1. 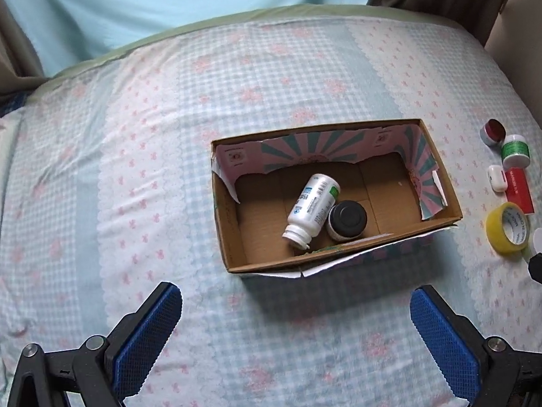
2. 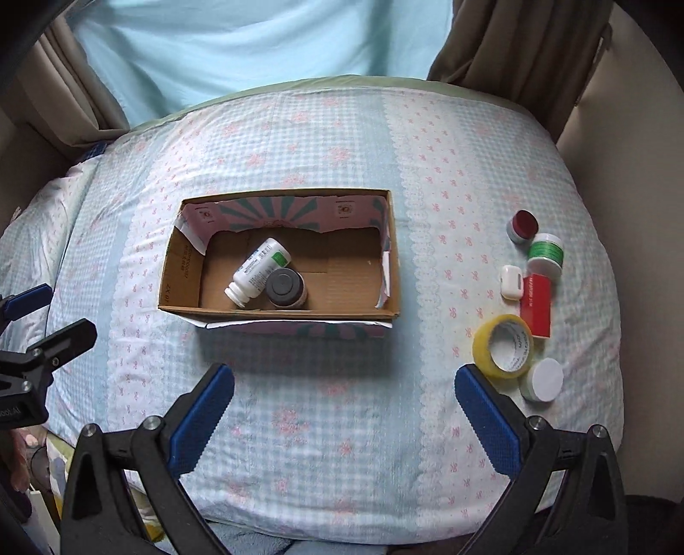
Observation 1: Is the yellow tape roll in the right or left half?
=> right
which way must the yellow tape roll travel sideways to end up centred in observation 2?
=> left
